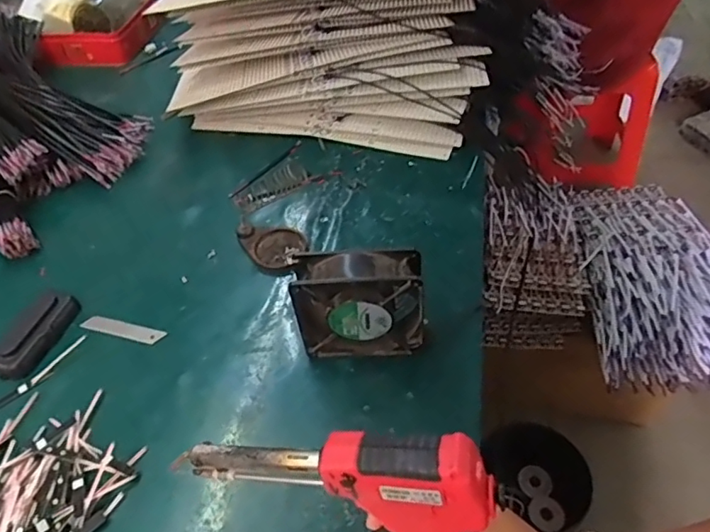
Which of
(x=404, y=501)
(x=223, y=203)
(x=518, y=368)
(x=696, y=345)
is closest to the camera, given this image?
(x=404, y=501)

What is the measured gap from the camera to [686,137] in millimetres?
1779

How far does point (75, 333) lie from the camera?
603 mm

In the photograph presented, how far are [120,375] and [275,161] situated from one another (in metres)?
0.37

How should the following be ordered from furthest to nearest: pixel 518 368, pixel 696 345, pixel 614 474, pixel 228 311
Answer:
pixel 614 474
pixel 518 368
pixel 696 345
pixel 228 311

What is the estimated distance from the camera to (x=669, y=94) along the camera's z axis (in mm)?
1958

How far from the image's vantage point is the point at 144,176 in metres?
0.78

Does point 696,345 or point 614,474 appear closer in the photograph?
point 696,345

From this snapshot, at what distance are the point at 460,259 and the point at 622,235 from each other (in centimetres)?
47.9

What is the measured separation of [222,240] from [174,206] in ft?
0.36

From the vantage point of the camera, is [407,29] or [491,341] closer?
[407,29]

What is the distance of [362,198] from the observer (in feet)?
2.36

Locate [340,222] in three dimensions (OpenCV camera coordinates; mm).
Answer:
(-19, -56, 696)

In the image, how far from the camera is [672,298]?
892 millimetres

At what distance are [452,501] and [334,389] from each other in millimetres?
265

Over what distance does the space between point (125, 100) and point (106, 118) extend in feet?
0.85

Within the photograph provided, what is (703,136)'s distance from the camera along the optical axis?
1.74 metres

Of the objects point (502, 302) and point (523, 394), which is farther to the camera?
point (523, 394)

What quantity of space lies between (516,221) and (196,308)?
0.65 meters

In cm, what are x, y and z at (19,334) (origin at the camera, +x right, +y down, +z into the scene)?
(-36.2, 7.4, 58.1)

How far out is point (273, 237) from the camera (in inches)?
26.67

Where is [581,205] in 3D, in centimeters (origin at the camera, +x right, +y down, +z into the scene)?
(44.2, -11.9, 106.7)

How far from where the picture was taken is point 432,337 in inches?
22.31
